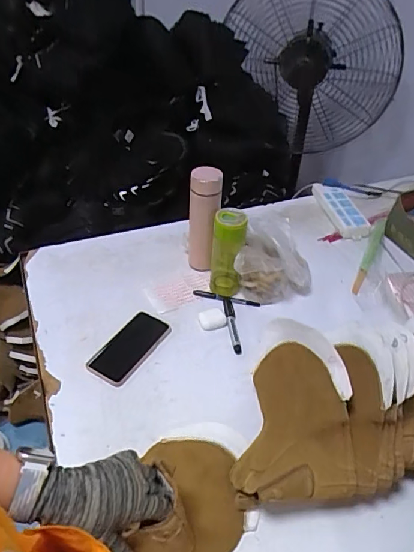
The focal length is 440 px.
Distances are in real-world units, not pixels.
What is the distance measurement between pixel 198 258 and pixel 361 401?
51.5 centimetres

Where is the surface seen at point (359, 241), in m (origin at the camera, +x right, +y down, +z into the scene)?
(0.394, -0.089, 1.148)

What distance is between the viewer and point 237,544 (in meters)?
0.594

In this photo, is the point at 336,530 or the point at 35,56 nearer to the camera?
the point at 336,530

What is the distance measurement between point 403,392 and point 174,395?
1.221 feet

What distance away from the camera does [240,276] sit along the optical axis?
0.970 m

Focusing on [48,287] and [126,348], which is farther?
[48,287]

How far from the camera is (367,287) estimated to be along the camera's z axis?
1001 mm

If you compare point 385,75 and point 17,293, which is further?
point 17,293

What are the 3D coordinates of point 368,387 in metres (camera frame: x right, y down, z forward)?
(0.224, 0.155, 0.616)

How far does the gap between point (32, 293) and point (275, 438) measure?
61.4 cm

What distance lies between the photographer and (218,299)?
957 millimetres

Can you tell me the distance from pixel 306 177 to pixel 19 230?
1.146m

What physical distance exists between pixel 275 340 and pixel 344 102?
1072mm

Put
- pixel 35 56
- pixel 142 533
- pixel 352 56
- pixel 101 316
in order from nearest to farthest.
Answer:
pixel 142 533 → pixel 101 316 → pixel 352 56 → pixel 35 56

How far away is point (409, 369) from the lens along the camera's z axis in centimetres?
63.1

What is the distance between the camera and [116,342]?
2.838ft

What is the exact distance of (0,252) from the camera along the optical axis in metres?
1.707

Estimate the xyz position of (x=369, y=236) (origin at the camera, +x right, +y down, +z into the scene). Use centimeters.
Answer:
(42.3, -10.2, 115.5)

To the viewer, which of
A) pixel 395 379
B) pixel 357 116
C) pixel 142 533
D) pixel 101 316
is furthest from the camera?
pixel 357 116

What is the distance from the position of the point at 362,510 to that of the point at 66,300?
2.252 ft

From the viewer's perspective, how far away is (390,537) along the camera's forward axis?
1.996ft

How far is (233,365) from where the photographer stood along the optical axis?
0.840m
